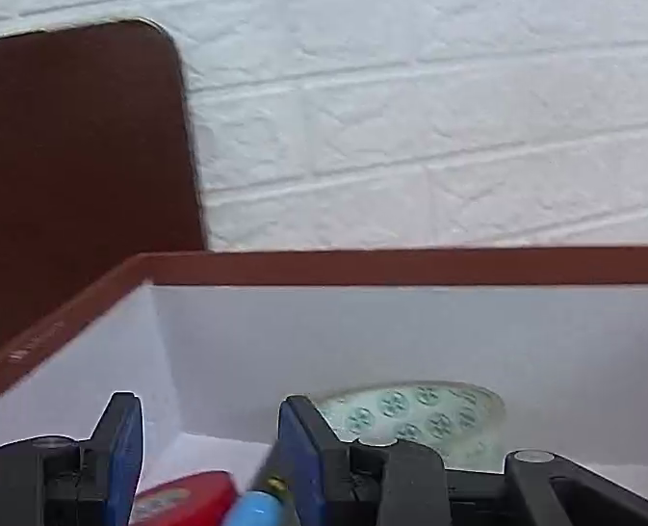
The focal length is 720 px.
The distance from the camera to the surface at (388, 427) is 29.2 cm.
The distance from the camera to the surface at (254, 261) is 30.7 cm.
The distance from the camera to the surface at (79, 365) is 27.2 cm.
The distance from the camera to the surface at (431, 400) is 28.9 cm.
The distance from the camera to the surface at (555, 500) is 8.3 cm.
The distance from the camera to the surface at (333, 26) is 48.2 cm.
